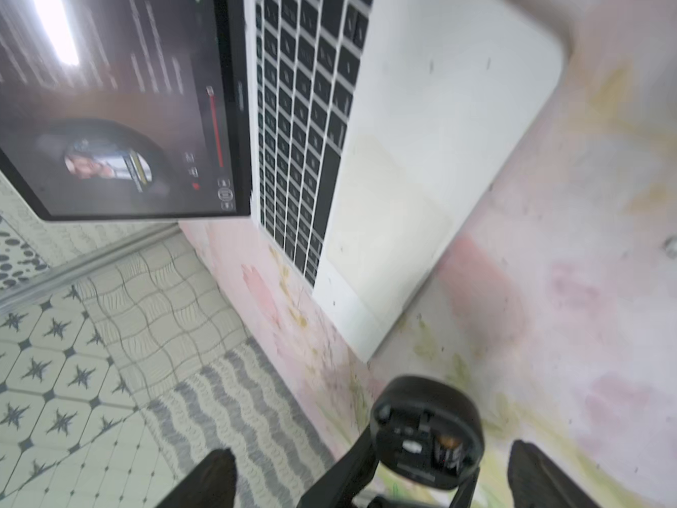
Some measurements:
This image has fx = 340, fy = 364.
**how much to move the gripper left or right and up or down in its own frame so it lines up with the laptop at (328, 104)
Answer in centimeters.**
Move 2.8 centimeters left and 7.9 centimeters up.

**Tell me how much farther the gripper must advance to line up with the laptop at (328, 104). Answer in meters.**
0.175 meters along the approach axis.

